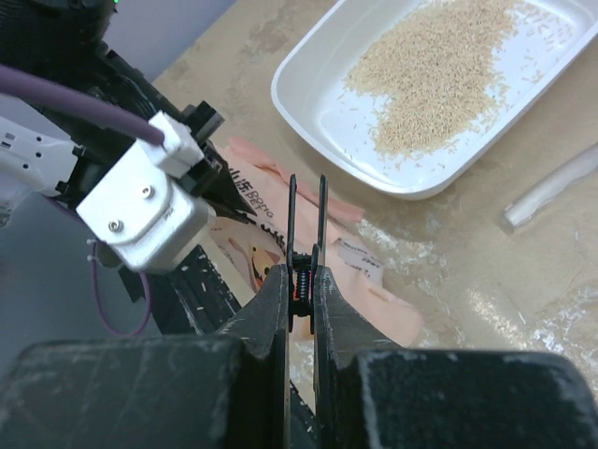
**Which is closer to the camera if you compare the spot at (234, 122) and the spot at (277, 280)?**
The spot at (277, 280).

**Which is closer to the camera if you compare the spot at (182, 86) and the spot at (533, 122)?**
The spot at (533, 122).

**Which is closer to the camera if you compare the spot at (137, 331) and the spot at (53, 25)?**
The spot at (53, 25).

**how far is the spot at (533, 122) from the spot at (53, 25) in real life
Roughly is fine.**
Approximately 45 cm.

**Not the pixel distance, the real one: how far is the spot at (234, 122) from the spot at (299, 72)? Roughly is fine.**
Approximately 15 cm.

